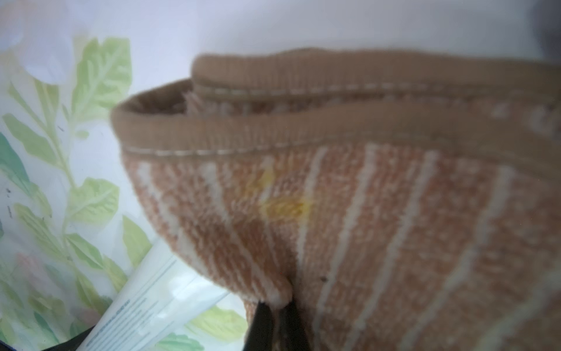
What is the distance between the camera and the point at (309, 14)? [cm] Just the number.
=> 6.7
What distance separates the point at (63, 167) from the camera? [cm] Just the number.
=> 12.6
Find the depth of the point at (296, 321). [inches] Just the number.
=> 2.8
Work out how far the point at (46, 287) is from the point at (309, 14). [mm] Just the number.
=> 292
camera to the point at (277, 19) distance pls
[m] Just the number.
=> 0.070
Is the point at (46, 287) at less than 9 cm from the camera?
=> no
